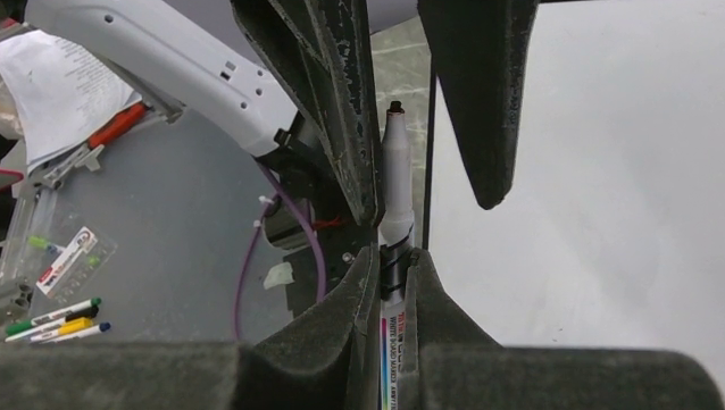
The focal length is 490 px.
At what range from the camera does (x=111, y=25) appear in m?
0.371

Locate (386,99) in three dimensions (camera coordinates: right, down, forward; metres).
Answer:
(0.033, -0.135, 0.629)

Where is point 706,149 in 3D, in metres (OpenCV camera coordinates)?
(0.228, -0.037, 0.302)

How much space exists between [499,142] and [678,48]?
0.885ft

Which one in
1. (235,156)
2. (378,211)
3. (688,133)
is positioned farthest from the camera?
(235,156)

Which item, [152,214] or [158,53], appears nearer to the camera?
[158,53]

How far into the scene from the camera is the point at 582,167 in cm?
34.0

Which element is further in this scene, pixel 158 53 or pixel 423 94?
pixel 423 94

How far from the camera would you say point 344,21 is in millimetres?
105

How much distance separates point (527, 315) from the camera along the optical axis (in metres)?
0.369

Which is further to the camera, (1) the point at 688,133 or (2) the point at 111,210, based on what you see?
(2) the point at 111,210

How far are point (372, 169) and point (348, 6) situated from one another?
3.6cm

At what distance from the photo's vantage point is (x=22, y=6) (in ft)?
1.156

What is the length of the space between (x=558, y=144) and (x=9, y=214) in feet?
3.259

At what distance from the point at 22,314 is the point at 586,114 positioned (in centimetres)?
72.7

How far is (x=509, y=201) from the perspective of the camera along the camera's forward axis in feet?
1.219

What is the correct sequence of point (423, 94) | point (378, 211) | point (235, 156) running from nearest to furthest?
point (378, 211) → point (423, 94) → point (235, 156)

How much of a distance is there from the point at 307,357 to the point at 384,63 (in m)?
0.630

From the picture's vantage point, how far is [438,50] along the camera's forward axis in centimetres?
14.7

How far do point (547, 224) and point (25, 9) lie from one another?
0.392m

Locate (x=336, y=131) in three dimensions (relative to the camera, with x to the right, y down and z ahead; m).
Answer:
(-0.006, -0.019, 0.127)

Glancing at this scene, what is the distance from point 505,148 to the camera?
12.3cm

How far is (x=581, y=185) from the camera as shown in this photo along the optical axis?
0.341 metres
